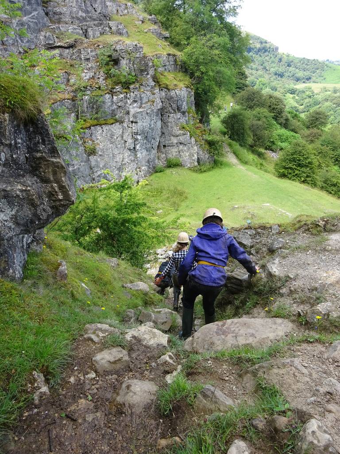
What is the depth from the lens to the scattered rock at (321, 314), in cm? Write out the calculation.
Opposite edges: (305, 318), (332, 307)
Actual size across the line of sight: about 39.8 cm
Size in pixels = sqrt((332 - 305)^2 + (318 - 307)^2) = 29 px
Focal length: about 290 px
Depth = focal length * actual size / size in pixels = 290 * 39.8 / 29 = 398.0 cm
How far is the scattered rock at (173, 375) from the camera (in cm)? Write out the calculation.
Opposite edges: (165, 381), (181, 367)
Actual size across the line of sight: about 22.4 cm
Size in pixels = sqrt((181 - 165)^2 + (381 - 367)^2) = 21 px
Depth = focal length * actual size / size in pixels = 290 * 22.4 / 21 = 309.3 cm
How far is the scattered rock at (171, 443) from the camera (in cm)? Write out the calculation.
Opposite edges: (156, 445), (181, 439)
Actual size across the line of sight: about 19.6 cm
Size in pixels = sqrt((181 - 156)^2 + (445 - 439)^2) = 26 px
Depth = focal length * actual size / size in pixels = 290 * 19.6 / 26 = 218.6 cm
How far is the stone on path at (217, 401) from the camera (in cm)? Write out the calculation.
Opposite edges: (194, 404), (235, 404)
Actual size across the line of sight: about 34.8 cm
Size in pixels = 235 - 194 = 41 px
Depth = focal length * actual size / size in pixels = 290 * 34.8 / 41 = 246.1 cm
